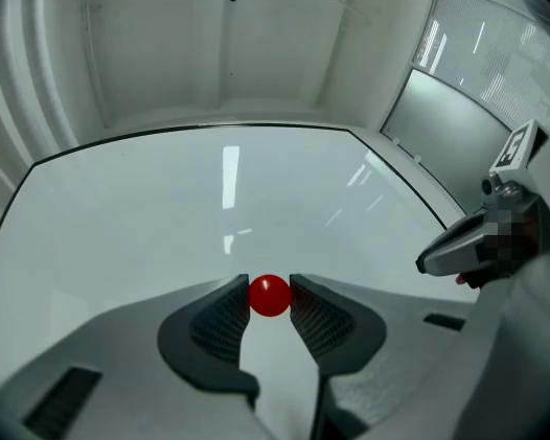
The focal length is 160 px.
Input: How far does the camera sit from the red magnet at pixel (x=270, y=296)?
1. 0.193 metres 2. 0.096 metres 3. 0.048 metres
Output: 2
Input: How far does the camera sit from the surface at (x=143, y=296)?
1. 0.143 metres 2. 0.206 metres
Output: 1
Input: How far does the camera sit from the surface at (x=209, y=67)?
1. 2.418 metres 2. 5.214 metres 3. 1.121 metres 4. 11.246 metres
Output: 3
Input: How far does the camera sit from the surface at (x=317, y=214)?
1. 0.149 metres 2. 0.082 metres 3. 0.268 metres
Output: 3
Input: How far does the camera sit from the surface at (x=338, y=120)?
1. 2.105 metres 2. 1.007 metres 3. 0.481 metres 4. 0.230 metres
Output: 1
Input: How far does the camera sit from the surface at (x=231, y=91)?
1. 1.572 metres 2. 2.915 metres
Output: 1
